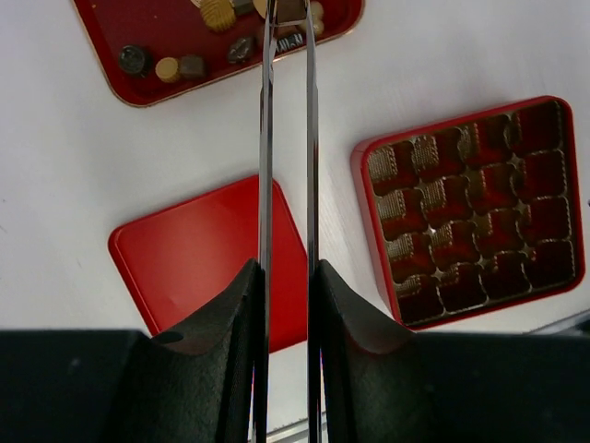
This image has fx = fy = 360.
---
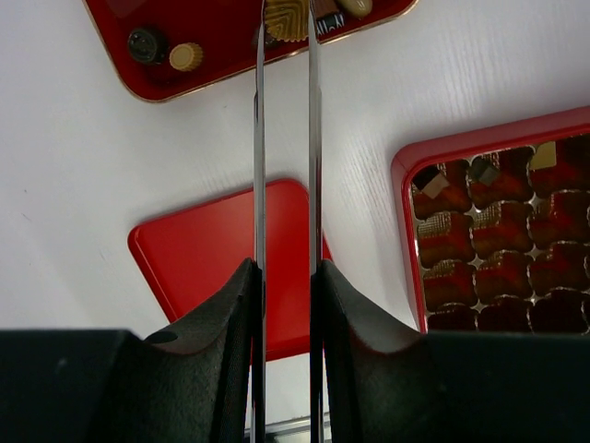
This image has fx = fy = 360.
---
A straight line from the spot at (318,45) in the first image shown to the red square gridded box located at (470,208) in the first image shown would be 8.4 inches long.
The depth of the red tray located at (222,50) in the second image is 11.1 inches.
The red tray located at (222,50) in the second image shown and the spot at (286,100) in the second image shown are 2.5 inches apart.
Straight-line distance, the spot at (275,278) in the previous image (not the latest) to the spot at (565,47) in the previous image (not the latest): 14.2 inches.
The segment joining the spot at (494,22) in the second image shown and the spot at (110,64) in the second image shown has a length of 11.8 inches.
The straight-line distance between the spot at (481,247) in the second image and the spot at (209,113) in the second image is 9.8 inches.
